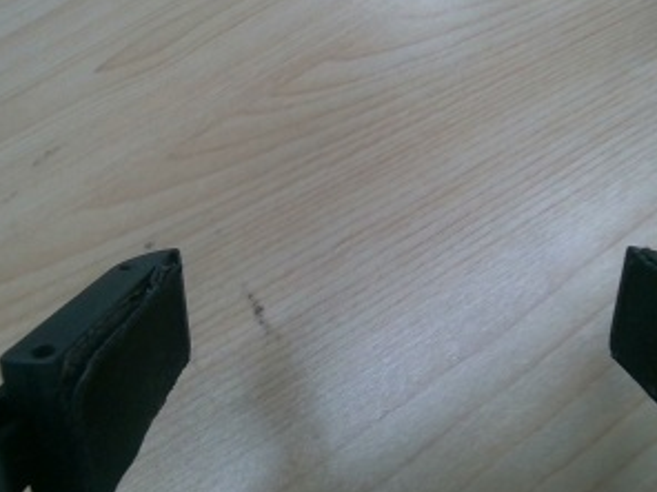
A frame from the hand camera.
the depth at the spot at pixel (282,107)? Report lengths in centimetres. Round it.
16 centimetres
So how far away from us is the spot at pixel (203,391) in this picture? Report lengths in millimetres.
127 millimetres
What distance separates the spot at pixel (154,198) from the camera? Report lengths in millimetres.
155 millimetres
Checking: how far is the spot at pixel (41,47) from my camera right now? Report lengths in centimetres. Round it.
20 centimetres
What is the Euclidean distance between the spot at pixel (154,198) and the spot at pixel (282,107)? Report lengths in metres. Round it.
0.05 metres
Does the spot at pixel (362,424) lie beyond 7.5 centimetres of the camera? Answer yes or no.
Yes
